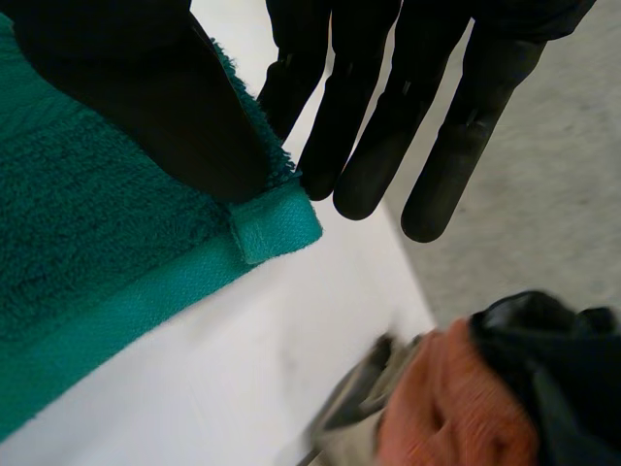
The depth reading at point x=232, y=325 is 231 millimetres.
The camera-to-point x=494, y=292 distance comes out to 568 millimetres.
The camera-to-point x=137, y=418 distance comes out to 164 millimetres.
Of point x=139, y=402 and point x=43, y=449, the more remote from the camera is point x=139, y=402.
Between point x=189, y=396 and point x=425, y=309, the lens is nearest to point x=189, y=396.
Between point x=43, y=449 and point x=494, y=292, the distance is 572 millimetres.
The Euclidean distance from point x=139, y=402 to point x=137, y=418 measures 7 millimetres.
